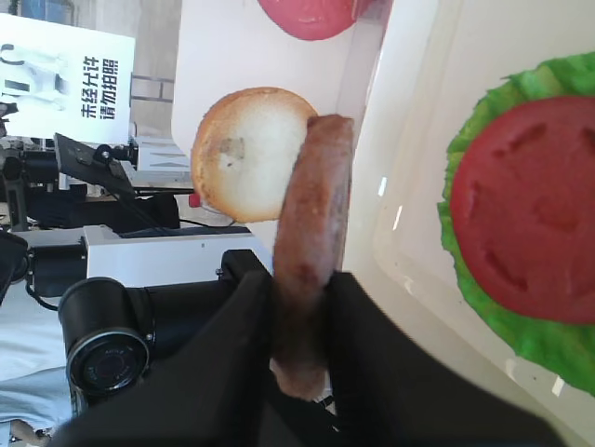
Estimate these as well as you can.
I'd like to know which is nearer the camera: the surface at column 467, row 388 or the surface at column 164, row 64.
surface at column 467, row 388

Is the gap between the camera and the surface at column 519, row 321 smaller than 8.4 centimetres? Answer yes or no.
no

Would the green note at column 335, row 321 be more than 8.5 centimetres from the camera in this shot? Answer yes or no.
no green note in view

